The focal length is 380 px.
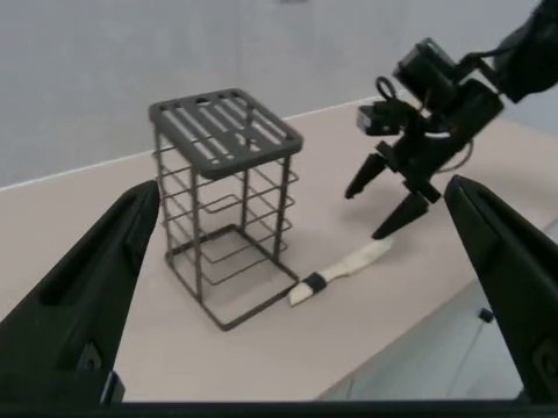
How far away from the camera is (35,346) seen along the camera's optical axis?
6.7 cm

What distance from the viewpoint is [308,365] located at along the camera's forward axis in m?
0.391

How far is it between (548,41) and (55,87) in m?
0.695

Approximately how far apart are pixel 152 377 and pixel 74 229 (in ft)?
0.949

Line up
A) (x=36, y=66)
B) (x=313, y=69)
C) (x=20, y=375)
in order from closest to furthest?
(x=20, y=375) < (x=36, y=66) < (x=313, y=69)

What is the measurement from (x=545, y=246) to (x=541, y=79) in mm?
422

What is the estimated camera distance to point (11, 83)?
58.9 centimetres

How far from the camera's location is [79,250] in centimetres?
9.0

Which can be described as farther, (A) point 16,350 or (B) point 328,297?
(B) point 328,297

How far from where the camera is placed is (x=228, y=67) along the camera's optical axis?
0.828m

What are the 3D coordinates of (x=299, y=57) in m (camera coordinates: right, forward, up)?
(0.050, 0.943, 0.375)

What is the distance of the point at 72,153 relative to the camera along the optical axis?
0.692 m

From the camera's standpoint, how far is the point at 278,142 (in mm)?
385

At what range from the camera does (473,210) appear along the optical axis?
10.9 cm

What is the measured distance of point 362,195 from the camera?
69.0 centimetres

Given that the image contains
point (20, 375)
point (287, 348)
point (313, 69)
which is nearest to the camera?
point (20, 375)

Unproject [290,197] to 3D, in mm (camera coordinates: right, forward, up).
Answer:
(18, 643, 18)

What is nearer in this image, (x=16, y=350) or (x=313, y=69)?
(x=16, y=350)

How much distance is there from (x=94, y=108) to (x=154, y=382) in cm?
52.3

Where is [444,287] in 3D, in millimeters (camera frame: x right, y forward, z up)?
(221, 505, -105)

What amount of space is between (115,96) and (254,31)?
1.089ft

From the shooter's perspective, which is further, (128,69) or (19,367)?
(128,69)

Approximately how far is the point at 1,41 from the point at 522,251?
2.341 feet
